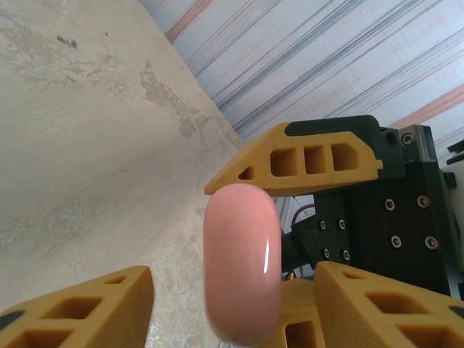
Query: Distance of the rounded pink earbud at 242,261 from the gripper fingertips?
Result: around 0.6 inches
